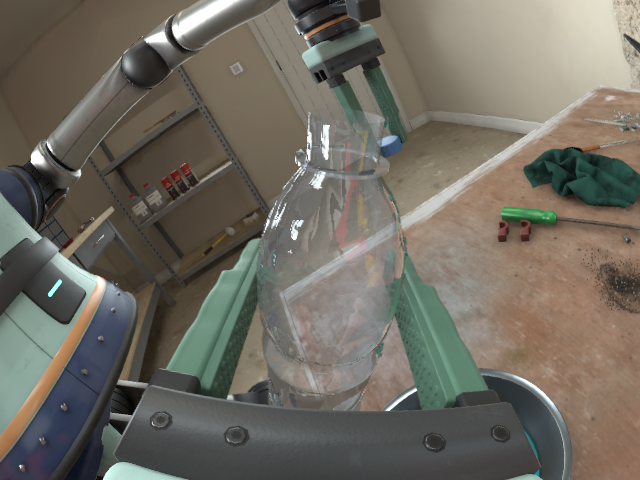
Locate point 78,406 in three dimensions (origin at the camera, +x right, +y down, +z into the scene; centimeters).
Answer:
(-22.4, 15.5, 21.2)

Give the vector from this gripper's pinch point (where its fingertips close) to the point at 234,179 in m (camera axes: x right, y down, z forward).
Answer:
(-0.707, -0.507, 2.392)

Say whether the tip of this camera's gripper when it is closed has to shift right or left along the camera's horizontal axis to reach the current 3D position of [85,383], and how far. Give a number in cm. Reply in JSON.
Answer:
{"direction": "left", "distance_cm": 22.9}

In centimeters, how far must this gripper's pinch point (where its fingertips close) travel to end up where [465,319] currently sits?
22.3

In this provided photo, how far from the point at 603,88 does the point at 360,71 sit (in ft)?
7.377

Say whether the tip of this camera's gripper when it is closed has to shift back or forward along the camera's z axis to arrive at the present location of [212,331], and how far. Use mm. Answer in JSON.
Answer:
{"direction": "back", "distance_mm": 76}

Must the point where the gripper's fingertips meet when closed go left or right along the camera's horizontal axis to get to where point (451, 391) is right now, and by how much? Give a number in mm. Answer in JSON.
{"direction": "right", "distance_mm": 31}

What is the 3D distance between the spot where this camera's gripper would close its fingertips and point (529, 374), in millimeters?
220

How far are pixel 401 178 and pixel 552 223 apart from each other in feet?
5.997

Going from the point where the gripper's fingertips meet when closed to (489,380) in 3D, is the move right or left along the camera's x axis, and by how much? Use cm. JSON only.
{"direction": "right", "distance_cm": 12.7}

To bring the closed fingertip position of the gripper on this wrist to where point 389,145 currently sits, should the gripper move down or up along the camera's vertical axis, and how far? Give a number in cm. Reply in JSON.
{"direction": "up", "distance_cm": 12.0}

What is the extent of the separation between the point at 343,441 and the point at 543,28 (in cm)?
198.8

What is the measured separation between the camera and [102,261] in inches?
93.30

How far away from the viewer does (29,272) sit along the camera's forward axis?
0.241 metres

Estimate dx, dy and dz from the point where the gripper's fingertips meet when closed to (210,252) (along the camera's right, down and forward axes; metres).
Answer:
(-0.852, 0.087, 2.233)

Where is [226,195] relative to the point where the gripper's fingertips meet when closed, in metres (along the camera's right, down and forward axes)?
(-0.781, -0.380, 2.423)

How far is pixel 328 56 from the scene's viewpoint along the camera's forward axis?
0.295m

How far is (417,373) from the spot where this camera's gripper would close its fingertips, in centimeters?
8.3

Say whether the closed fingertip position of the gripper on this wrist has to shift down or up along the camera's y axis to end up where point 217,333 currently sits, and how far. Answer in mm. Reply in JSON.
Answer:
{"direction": "down", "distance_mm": 18}

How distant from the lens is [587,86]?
1.129 m
